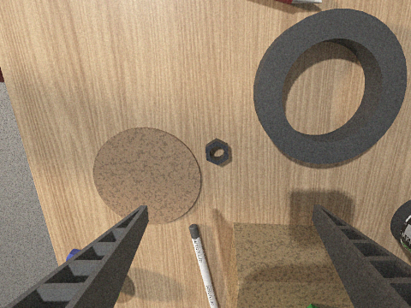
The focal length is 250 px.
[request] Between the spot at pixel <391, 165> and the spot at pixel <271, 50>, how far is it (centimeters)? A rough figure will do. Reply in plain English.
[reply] Straight-line distance, the spot at pixel <271, 50> to the spot at pixel <391, 165>: 16 cm.
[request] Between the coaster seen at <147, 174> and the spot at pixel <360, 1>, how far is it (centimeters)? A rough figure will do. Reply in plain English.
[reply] Straight-line distance, the spot at pixel <360, 1> to the coaster seen at <147, 174>: 22 cm.
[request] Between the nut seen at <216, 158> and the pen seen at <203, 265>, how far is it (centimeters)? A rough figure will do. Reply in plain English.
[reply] Straight-line distance, the pen seen at <203, 265> to the nut seen at <216, 158>: 12 cm.
